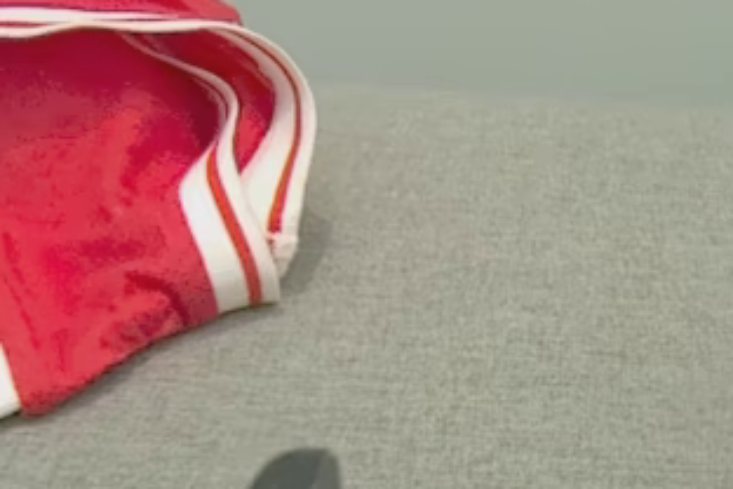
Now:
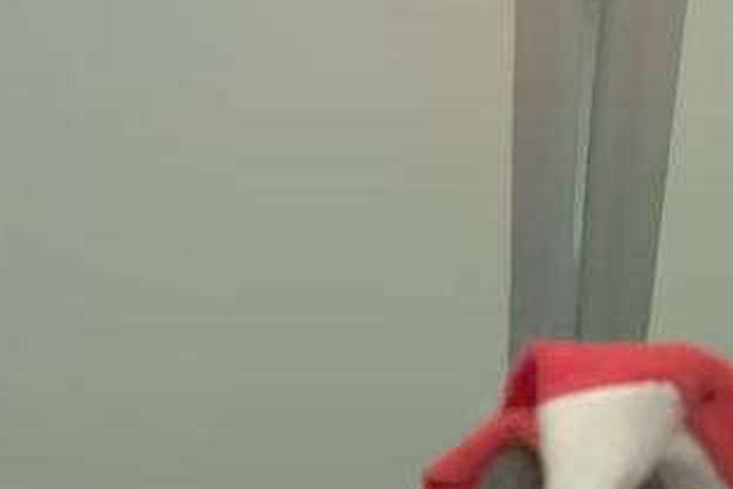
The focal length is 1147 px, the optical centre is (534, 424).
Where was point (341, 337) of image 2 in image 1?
out of view
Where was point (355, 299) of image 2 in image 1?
out of view
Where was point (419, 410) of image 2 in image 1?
out of view
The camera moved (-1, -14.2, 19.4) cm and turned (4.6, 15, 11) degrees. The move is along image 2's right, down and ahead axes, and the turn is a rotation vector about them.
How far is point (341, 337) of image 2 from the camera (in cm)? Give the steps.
Match in image 1: out of view, so can't triangulate
Depth by eye ≈ 53.6 cm
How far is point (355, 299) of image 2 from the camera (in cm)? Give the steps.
Match in image 1: out of view, so can't triangulate
Depth by eye ≈ 52.8 cm
